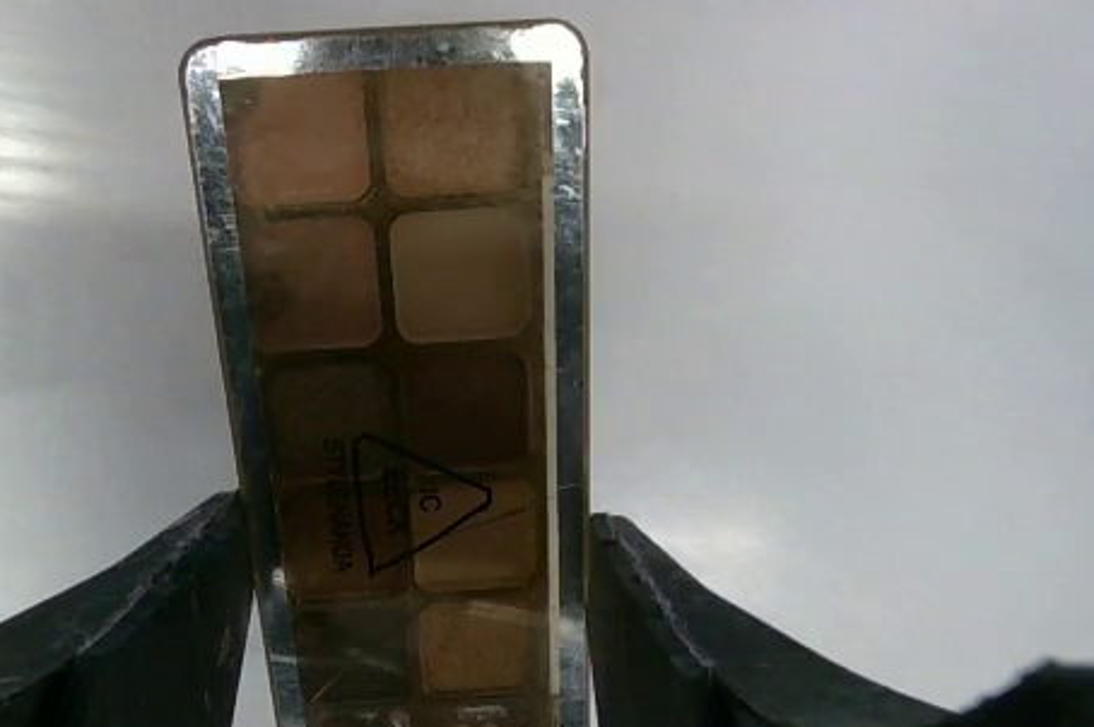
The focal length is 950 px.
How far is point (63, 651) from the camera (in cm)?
8.7
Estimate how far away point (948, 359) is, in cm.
23.5
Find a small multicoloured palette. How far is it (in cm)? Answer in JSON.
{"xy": [391, 176], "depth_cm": 12.0}
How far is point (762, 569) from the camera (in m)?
0.235
